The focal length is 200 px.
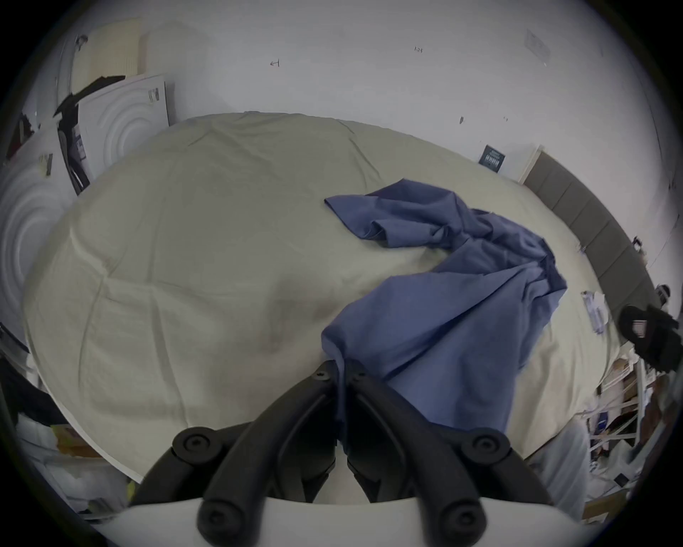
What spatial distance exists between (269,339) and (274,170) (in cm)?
28.5

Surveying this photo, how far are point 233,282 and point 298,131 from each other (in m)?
0.513

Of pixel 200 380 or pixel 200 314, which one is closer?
pixel 200 380

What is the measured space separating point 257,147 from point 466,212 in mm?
436

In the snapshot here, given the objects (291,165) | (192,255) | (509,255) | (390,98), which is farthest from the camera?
(390,98)

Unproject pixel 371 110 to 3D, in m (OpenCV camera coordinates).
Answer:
(0.145, -0.799, 0.767)

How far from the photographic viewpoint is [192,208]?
0.732 feet

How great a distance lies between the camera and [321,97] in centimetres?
72.2

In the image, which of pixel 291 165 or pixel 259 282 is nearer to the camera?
pixel 259 282

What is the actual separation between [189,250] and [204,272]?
42mm

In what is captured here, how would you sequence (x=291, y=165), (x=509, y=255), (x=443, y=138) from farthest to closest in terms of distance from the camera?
(x=443, y=138), (x=291, y=165), (x=509, y=255)

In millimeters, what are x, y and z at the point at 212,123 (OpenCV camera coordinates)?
(-481, -565, 513)

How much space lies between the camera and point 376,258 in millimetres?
224

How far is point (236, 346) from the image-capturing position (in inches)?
5.52

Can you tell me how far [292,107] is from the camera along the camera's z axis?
75.1cm

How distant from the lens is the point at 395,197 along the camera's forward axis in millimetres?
270

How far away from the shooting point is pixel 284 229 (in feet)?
0.741

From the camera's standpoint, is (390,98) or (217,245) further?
(390,98)

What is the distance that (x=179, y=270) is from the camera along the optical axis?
16.7 centimetres

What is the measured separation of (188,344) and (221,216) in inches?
6.43

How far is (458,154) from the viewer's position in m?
0.760

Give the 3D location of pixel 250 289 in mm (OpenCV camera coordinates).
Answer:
(-83, 14, 173)

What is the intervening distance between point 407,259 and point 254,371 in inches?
7.76
